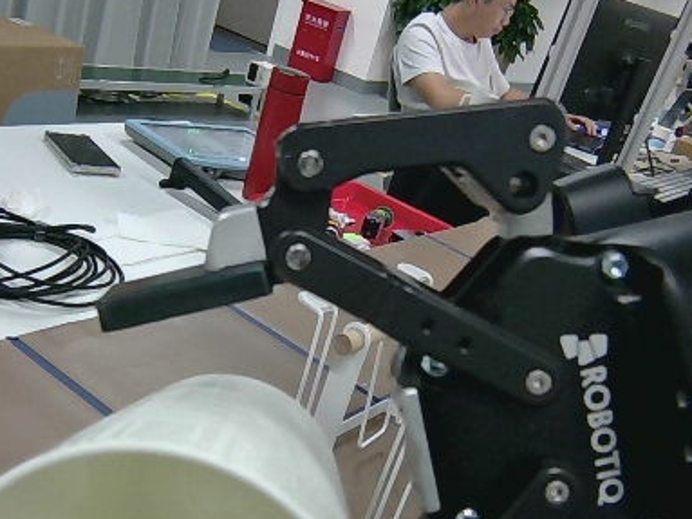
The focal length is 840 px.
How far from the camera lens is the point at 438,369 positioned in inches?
7.23

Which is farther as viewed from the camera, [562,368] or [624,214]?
[624,214]

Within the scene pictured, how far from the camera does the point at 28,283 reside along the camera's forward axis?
94.2cm

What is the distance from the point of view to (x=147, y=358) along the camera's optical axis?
2.408 feet

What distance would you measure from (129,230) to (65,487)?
101.1 cm

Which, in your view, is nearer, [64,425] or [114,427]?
[114,427]

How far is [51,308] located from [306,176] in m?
0.808

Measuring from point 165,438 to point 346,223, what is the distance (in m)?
1.221

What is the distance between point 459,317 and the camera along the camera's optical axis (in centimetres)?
17.6

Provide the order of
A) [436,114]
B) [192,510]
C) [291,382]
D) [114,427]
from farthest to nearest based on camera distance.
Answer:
[291,382]
[192,510]
[436,114]
[114,427]

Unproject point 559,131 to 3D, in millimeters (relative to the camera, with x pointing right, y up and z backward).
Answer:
(45, 27, -181)

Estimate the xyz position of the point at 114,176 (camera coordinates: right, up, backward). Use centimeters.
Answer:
(-36.9, 13.2, -132.7)

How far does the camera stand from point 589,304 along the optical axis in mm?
183

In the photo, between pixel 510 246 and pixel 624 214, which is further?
pixel 624 214

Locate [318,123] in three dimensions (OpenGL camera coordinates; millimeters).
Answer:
(-6, 28, -174)

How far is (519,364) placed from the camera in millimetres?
177

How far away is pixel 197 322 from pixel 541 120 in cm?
67.3

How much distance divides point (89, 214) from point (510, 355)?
106.9 centimetres

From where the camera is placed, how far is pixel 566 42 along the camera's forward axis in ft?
4.129

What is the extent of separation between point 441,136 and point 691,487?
3.55 inches

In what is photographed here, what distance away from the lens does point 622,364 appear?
185 millimetres

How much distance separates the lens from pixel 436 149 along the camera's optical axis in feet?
0.585

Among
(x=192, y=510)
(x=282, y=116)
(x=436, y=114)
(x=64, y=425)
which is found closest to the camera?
(x=436, y=114)
